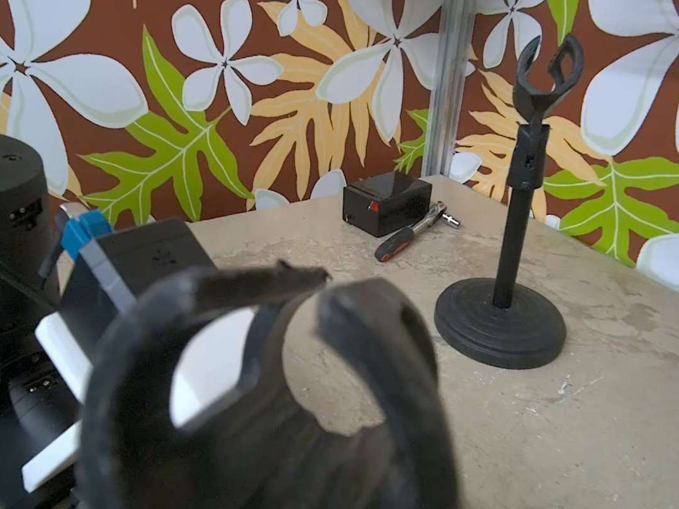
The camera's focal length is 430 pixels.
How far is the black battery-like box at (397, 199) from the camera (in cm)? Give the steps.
Actual size ≈ 12.1 cm
Opposite edges: (343, 216), (430, 190)
Size in pixels = √((430 − 343)² + (216 − 190)²) = 91 px
Distance from the camera = focal length × actual size ÷ size in pixels = 430 × 12.1 ÷ 91 = 57.2 cm
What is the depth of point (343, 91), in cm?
65.5
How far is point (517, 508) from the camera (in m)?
0.259
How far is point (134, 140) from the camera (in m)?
0.561
